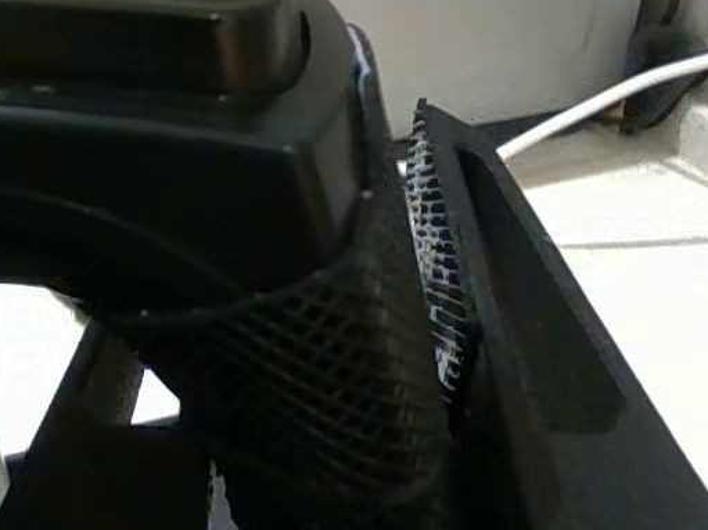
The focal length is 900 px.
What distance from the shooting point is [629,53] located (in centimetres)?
67.7

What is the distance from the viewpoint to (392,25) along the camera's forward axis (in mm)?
560

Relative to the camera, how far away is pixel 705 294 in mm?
553

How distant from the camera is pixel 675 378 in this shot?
496mm

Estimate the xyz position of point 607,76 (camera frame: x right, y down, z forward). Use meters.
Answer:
(0.186, -0.141, 0.679)

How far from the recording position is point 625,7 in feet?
2.125

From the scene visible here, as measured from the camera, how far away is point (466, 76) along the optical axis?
61.2cm

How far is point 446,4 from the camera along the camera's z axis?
0.570 metres

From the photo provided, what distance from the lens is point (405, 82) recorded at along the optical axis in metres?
0.592

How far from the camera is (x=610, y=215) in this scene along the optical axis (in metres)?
0.620
